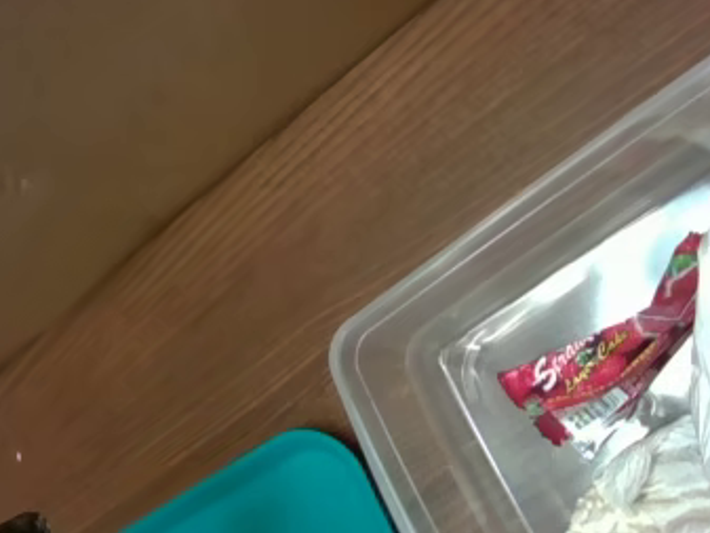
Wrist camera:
Q: distance between the surface at x=258, y=449 and the surface at x=454, y=112? Answer in centimetres.

24.6 centimeters

Find the distance between the surface at x=68, y=11 and the camera. Answer in centimetres.

33.3 centimeters

Seen from the camera, which is farther off, the surface at x=1, y=382 or the surface at x=454, y=112?

the surface at x=1, y=382

how about the surface at x=325, y=397, is it farther than 21 centimeters from the camera

yes

